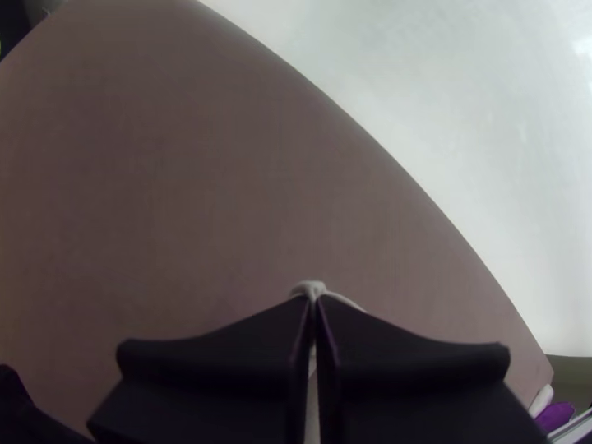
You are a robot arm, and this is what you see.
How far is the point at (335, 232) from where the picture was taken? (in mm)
184 mm.
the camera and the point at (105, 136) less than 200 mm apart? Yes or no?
yes
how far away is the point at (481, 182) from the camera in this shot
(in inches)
Roughly 13.2 in from the viewpoint.
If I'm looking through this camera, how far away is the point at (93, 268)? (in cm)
I'd say 11.8 cm.
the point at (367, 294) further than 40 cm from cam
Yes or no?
no
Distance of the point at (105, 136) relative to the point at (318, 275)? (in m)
0.152 m
